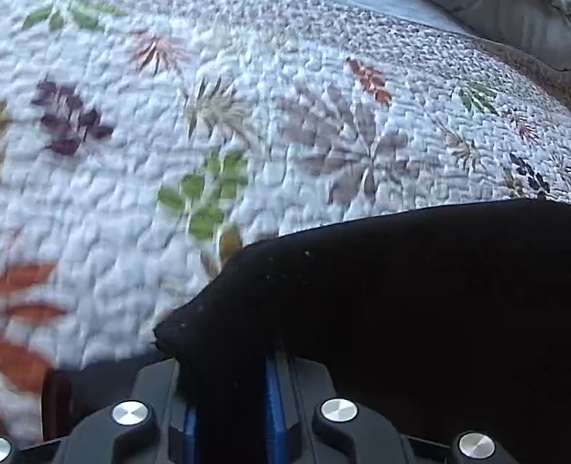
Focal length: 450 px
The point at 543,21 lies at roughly 801 mm from the camera.
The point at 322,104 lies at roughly 474 mm from the camera.
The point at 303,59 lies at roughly 526 mm from the camera.
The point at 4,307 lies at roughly 225 mm from the camera.
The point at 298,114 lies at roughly 446 mm from the camera.
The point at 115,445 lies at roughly 66 mm from the camera.
